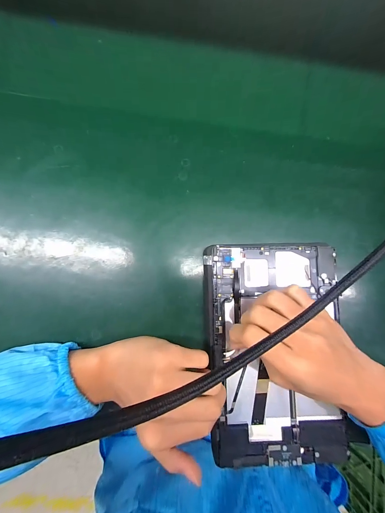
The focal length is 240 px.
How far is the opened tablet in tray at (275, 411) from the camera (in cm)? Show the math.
Edge pixels: (269, 243), (280, 465)
Real size ≈ 25.7 cm
Size in the image = √((280 − 269)² + (465 − 243)²) = 222 px
Distance = focal length × real size / size in the image = 240 × 25.7 / 222 = 27.8 cm
